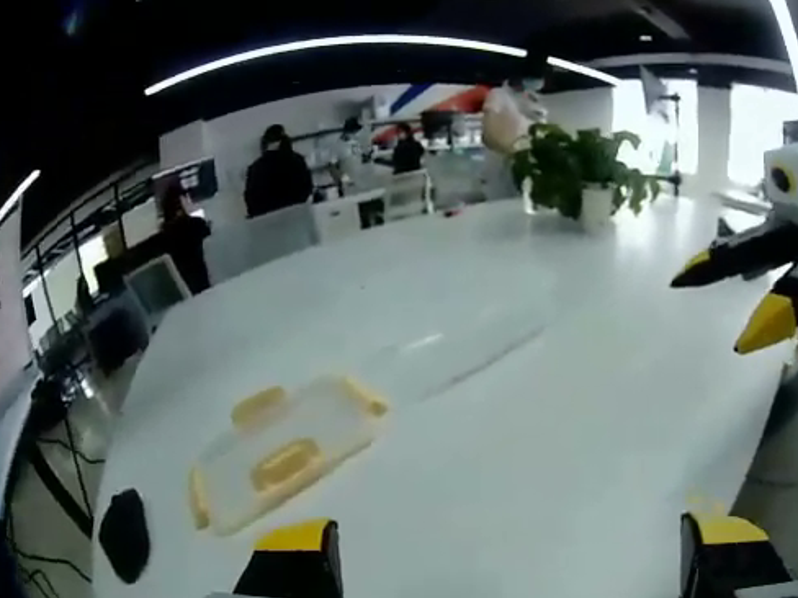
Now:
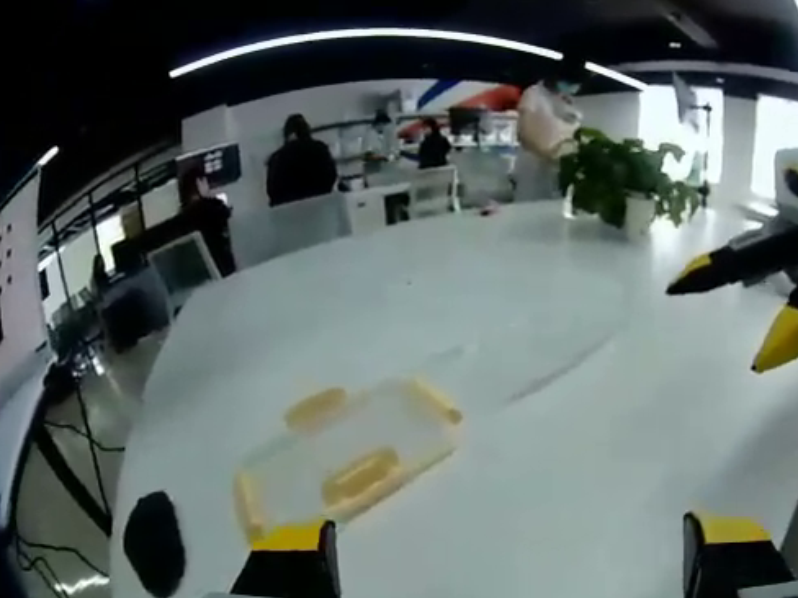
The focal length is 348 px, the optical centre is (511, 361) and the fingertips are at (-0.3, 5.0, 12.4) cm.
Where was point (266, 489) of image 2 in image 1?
[210, 480]
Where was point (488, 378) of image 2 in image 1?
[420, 372]
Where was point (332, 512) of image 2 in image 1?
[264, 498]
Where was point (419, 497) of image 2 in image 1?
[338, 484]
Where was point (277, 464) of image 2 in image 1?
[223, 459]
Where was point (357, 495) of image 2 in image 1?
[280, 483]
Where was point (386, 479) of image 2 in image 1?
[306, 469]
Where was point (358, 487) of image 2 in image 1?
[282, 476]
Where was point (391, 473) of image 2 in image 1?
[311, 463]
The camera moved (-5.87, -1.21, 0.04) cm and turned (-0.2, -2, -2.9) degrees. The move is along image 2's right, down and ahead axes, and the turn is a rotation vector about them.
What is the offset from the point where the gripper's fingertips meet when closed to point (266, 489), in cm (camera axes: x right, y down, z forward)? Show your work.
Match in image 1: (210, 480)
Lens distortion: too large to triangulate
Depth ~ 21.3 cm
Right of the camera ~ -19.5 cm
Down from the camera ~ 10.3 cm
From the fingertips = (right, down, depth) - fingertips = (-19.5, 10.3, 21.3) - (-0.3, 5.0, 12.4) = (-19.2, 5.3, 8.9) cm
Would the fingertips close on that exact spot? no
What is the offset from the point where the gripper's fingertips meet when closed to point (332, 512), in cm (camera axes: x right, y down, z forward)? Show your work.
Match in image 1: (264, 498)
Lens distortion: too large to triangulate
Depth ~ 19.5 cm
Right of the camera ~ -11.9 cm
Down from the camera ~ 10.1 cm
From the fingertips = (right, down, depth) - fingertips = (-11.9, 10.1, 19.5) - (-0.3, 5.0, 12.4) = (-11.6, 5.1, 7.1) cm
Would the fingertips close on that exact spot? no
